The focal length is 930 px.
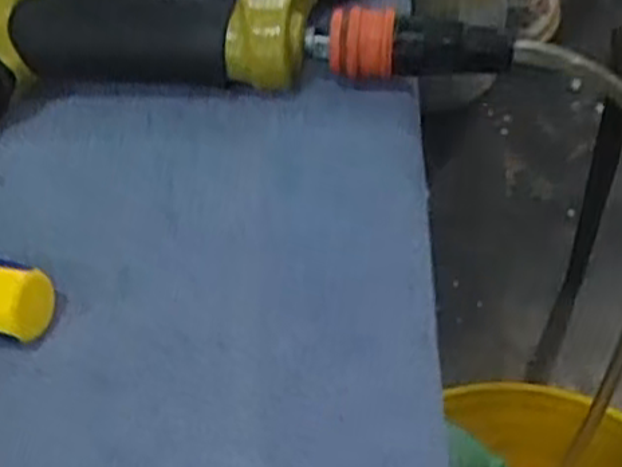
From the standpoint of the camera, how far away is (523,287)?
1.34 m

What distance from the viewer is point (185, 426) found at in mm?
290

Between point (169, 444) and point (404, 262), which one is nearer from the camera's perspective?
point (169, 444)

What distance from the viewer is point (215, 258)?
1.089ft

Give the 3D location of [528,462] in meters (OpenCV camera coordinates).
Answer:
(0.189, 0.198, 0.795)

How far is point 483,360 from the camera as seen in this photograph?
125.6 cm

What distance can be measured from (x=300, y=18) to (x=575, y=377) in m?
1.00

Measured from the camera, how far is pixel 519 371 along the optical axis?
50.19 inches

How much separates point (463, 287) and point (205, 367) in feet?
3.50

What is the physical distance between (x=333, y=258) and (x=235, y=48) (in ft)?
0.38

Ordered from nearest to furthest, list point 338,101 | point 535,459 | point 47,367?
point 47,367
point 338,101
point 535,459

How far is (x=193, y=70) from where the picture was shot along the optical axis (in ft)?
1.36

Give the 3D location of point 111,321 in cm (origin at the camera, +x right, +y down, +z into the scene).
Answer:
(-7.0, 3.1, 32.7)

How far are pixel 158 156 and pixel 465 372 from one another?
0.94 meters

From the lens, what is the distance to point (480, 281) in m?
1.33

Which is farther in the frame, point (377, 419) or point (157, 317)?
point (157, 317)

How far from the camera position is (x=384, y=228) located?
0.34 meters

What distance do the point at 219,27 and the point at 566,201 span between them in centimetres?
118.0

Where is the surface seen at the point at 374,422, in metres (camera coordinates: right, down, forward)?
(0.020, 0.059, 0.289)

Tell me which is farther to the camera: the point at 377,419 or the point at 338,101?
the point at 338,101

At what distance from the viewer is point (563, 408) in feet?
2.48

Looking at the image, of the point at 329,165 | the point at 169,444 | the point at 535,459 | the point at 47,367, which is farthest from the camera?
the point at 535,459

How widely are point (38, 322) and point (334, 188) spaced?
117 millimetres
